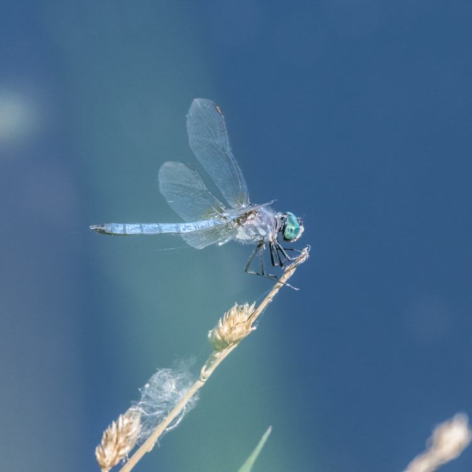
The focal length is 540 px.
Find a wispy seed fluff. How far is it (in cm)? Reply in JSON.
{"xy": [164, 398], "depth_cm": 8.9}
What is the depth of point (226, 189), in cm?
12.6
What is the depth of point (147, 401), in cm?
8.6
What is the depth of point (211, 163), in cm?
12.4
